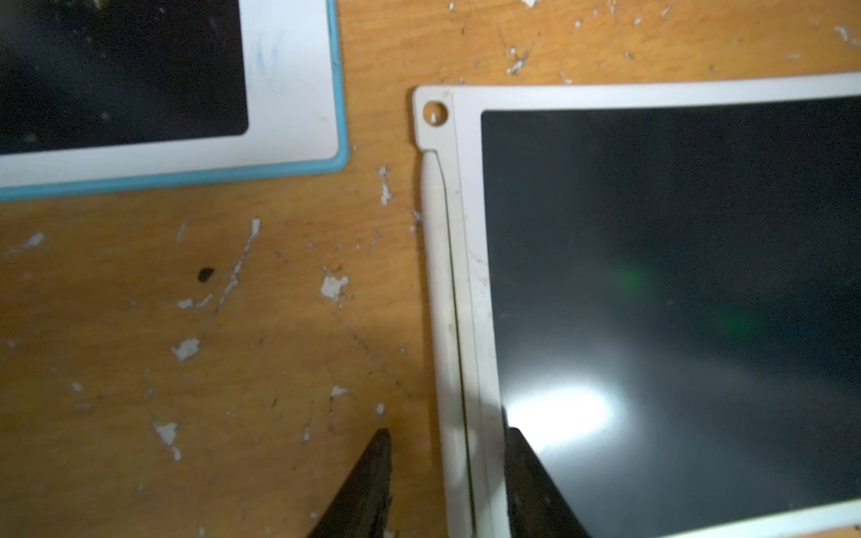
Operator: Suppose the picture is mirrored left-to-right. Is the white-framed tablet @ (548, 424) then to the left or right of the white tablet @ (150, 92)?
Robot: left
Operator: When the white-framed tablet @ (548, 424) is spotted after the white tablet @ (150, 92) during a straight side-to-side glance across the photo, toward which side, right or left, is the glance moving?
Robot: right
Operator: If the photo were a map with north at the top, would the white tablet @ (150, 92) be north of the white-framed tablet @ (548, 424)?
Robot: yes
